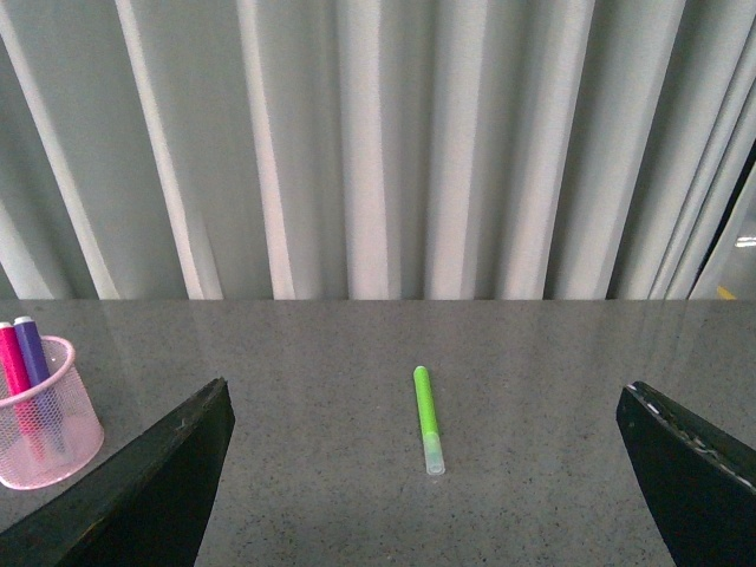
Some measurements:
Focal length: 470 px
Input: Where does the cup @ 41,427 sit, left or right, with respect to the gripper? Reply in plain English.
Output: With the gripper as reference, the cup @ 41,427 sits to the left.
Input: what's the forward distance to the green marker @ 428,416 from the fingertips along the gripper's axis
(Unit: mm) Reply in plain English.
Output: Ignoring sideways offset, the green marker @ 428,416 is ahead of the fingertips along the tool axis by 254 mm.
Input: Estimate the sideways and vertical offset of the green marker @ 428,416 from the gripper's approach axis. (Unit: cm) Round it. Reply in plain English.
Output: The sideways and vertical offset from the gripper's axis to the green marker @ 428,416 is 4 cm right and 26 cm down.
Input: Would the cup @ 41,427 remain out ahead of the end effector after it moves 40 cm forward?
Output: No
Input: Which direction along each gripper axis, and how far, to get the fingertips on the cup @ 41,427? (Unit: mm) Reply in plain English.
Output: The hand-frame displacement from the fingertips to the cup @ 41,427 is 277 mm left, 211 mm down and 190 mm forward.
